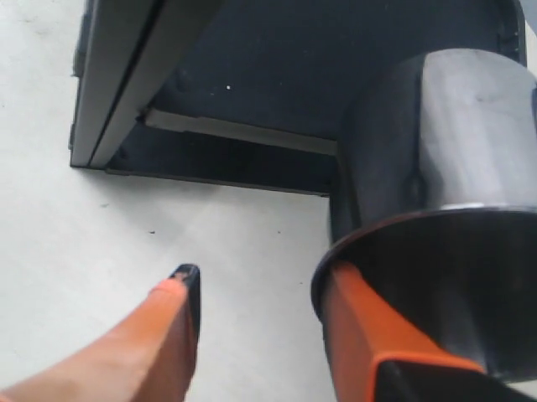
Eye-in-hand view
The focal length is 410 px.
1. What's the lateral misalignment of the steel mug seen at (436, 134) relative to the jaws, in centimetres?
4.7 cm right
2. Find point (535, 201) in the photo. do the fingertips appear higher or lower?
Lower
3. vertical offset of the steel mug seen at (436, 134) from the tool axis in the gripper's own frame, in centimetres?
4.5 cm up
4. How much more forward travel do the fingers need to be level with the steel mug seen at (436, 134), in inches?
Approx. 0.4 in
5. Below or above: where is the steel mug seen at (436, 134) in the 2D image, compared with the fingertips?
Above
